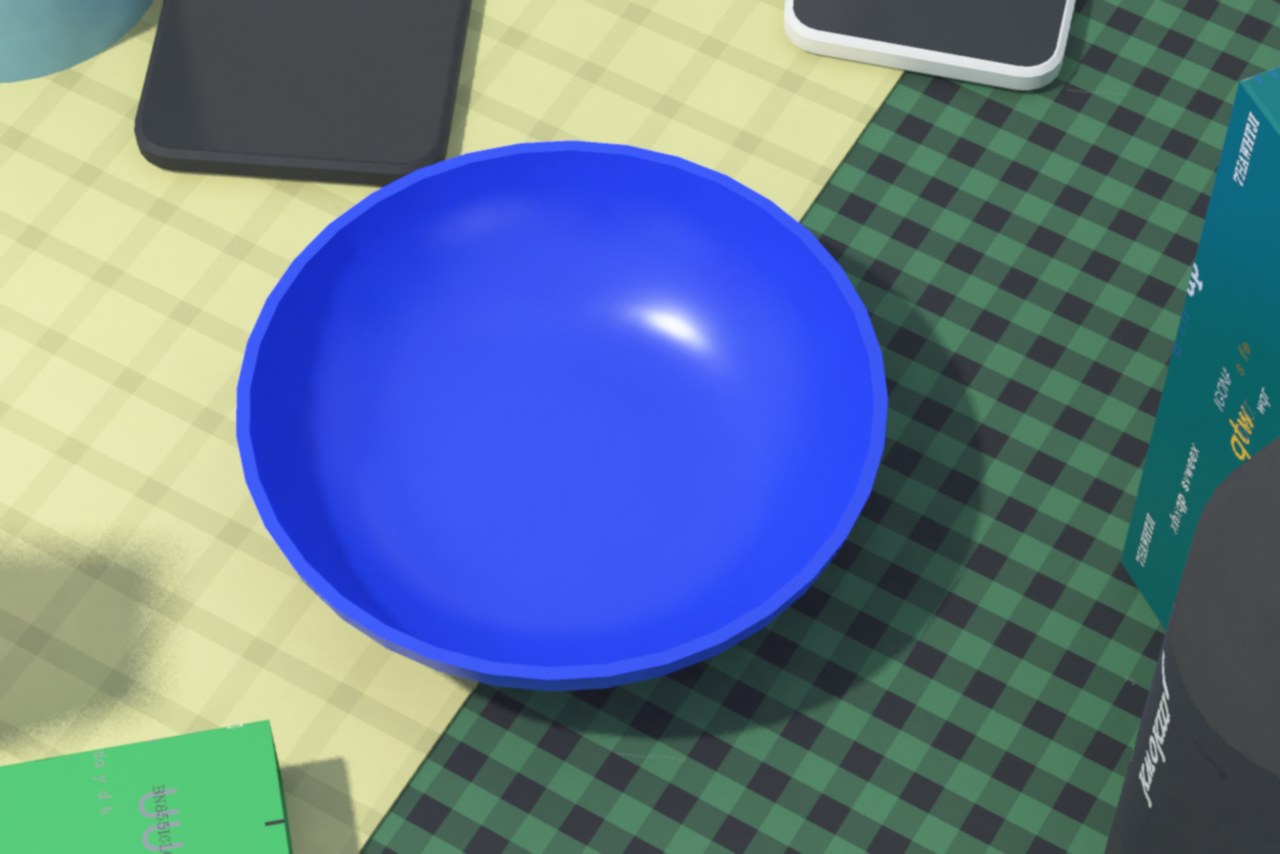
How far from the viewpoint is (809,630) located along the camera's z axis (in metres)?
0.675

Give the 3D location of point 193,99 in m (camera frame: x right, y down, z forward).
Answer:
(-0.111, -0.081, 0.750)

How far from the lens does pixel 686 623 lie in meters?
0.663

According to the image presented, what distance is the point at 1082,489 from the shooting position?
2.283ft

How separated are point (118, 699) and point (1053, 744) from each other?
0.205 metres

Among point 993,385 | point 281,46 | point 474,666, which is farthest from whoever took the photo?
point 281,46

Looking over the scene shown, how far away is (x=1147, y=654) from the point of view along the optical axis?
672 millimetres

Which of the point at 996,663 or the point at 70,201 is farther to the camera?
the point at 70,201

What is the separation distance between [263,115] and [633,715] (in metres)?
0.187

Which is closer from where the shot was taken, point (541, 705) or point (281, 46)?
point (541, 705)

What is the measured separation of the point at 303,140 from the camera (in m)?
0.742

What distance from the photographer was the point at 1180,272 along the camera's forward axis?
0.730 m

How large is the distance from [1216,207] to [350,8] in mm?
274

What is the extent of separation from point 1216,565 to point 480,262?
24.8cm

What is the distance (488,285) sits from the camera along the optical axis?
71.3cm

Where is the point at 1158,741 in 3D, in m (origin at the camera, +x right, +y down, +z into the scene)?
(0.096, 0.058, 0.560)

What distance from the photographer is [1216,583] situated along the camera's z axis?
1.687 ft

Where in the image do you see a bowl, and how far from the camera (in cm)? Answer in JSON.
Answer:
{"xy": [561, 414], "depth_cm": 70.2}
